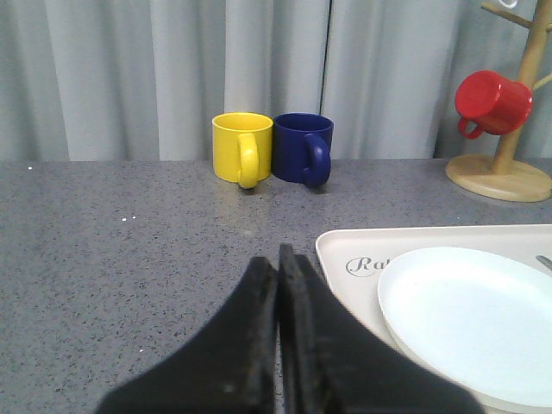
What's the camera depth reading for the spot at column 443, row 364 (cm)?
33.0

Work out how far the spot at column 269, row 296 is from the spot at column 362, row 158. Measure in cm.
64.9

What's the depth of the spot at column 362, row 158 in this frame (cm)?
72.5

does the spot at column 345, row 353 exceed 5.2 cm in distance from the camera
yes

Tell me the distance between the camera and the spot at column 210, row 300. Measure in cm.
38.7

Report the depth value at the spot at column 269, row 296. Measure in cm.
9.8

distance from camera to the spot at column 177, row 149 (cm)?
67.5

